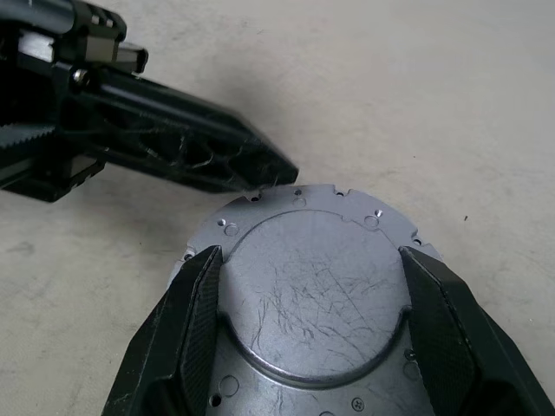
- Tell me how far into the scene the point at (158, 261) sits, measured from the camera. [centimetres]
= 13.1
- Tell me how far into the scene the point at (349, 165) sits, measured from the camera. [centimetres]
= 16.8
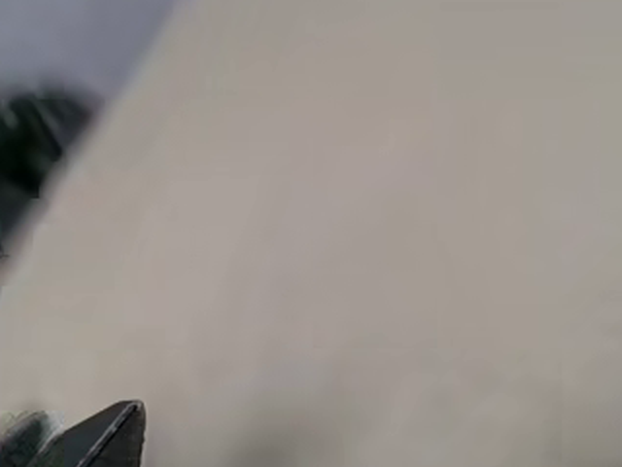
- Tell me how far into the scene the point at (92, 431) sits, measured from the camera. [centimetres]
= 9.2
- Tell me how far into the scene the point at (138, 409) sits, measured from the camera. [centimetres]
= 10.4
